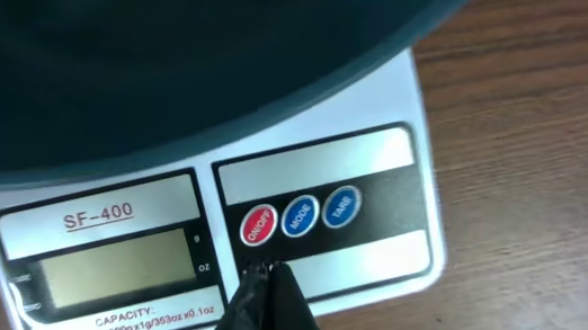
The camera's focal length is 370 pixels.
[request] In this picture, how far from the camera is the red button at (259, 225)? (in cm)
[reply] 12 cm
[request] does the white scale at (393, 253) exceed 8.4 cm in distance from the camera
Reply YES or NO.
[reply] YES
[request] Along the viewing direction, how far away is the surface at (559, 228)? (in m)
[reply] 0.15 m
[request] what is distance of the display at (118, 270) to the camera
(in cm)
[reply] 12 cm
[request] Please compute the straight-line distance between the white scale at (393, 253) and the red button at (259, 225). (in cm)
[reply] 5 cm
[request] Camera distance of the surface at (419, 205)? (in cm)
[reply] 13 cm
